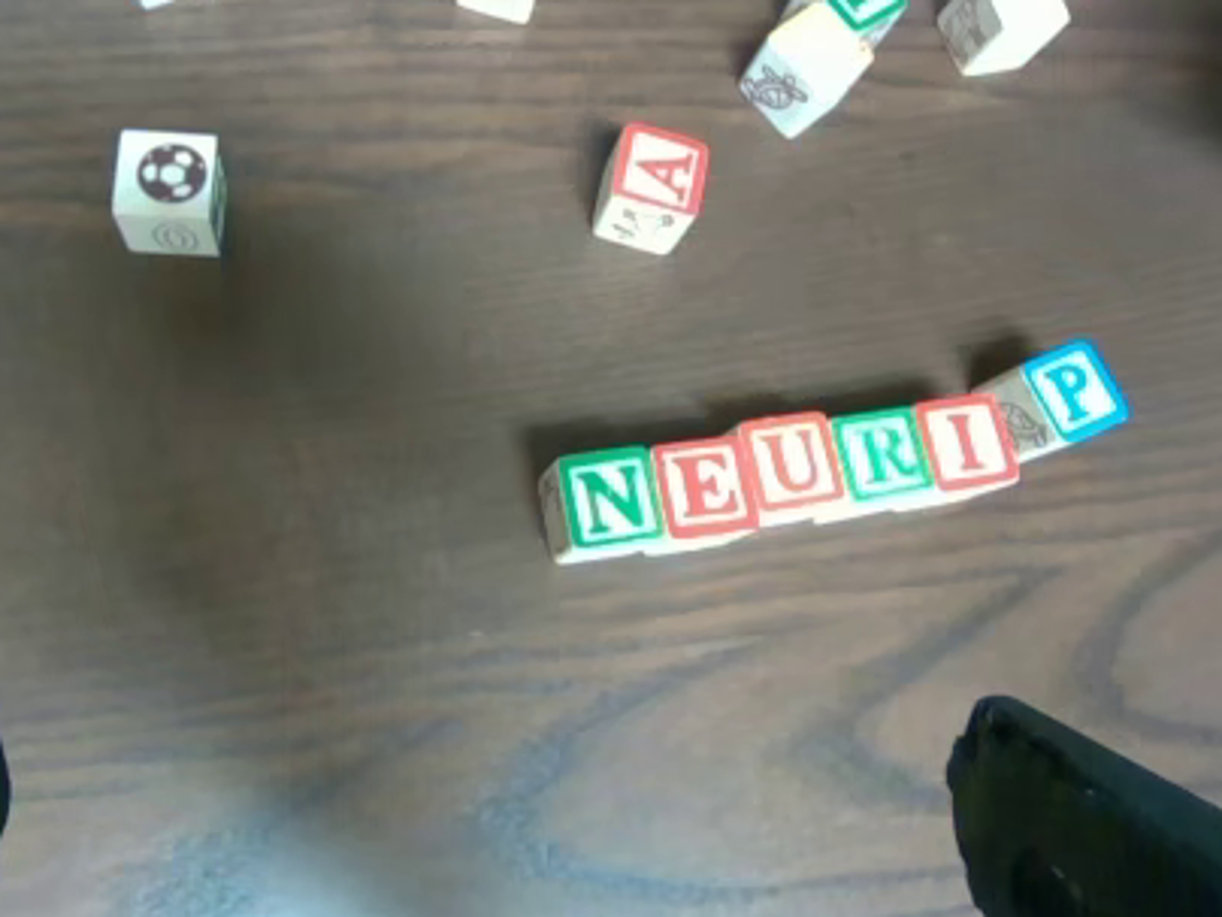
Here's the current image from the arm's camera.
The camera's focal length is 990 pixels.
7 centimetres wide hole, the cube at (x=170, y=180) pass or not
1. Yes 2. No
1
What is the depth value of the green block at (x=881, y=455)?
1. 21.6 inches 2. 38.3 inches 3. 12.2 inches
3
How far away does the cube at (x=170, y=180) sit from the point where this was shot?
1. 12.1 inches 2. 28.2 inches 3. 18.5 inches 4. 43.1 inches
1
